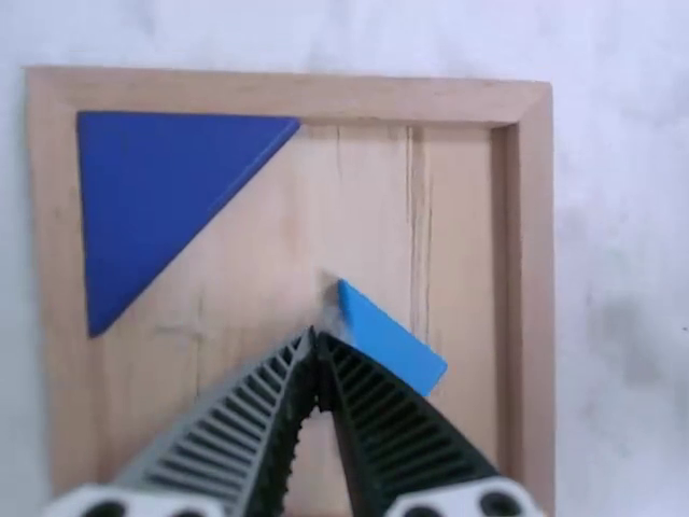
Query: How far back from the lens is the tray seen at [524, 269]?
Result: 5.0 inches.
Query: the depth at point [307, 273]?
Result: 4.8 inches.
Query: i need the depth for point [477, 434]
Result: 5.2 inches.
Query: Distance of the light blue triangle seen at [387, 343] from the lens?
Result: 4.9 inches.
Query: The dark blue triangle seen at [150, 194]: more than 10 inches from the lens or not? Return a boolean.
Result: False
Query: Say whether point [146, 430] is located less than 9 inches from the camera that shot this. Return a boolean.
Result: True
